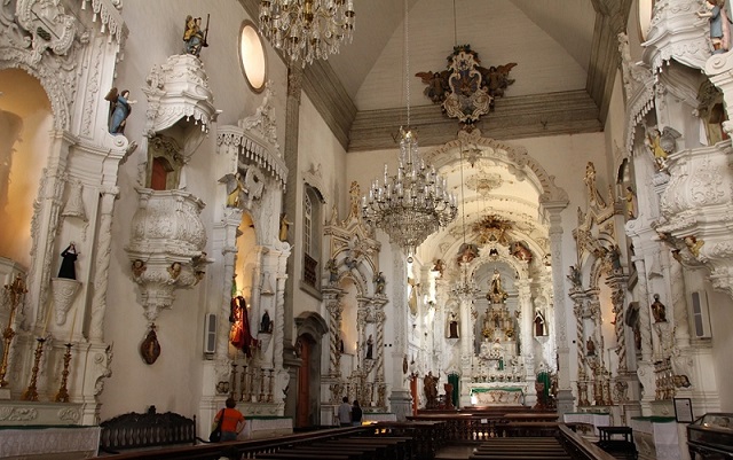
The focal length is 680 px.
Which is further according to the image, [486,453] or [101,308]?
[101,308]

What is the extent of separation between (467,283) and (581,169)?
1179 cm

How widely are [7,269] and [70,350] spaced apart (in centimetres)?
109

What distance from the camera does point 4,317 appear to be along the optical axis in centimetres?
641

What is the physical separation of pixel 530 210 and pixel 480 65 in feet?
29.5

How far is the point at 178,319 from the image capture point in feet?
31.5

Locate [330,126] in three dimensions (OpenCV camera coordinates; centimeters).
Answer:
(-95, -272, 1792)

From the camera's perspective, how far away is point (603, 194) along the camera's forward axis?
55.9ft

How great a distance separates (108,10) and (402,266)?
11.7 m

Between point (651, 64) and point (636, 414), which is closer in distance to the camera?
point (651, 64)

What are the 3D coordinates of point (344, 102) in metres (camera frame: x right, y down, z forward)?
(-0.61, -3.46, 18.48)

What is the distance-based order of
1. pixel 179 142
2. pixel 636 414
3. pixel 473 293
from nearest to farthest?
pixel 179 142 → pixel 636 414 → pixel 473 293

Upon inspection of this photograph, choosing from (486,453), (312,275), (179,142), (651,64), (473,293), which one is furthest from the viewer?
(473,293)

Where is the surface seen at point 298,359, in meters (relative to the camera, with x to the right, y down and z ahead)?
(-1.39, 2.64, 13.84)

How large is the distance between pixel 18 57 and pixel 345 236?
37.1 ft

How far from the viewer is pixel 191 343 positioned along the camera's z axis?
9.91 m

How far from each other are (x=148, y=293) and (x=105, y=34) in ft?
10.5

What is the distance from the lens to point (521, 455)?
5844mm

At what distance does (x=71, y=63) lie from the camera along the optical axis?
7648 mm

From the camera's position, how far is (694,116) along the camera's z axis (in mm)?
7539

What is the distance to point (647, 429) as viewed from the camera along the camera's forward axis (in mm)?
9633

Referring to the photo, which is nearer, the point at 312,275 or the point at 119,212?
the point at 119,212

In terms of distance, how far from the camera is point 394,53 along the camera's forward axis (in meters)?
19.1
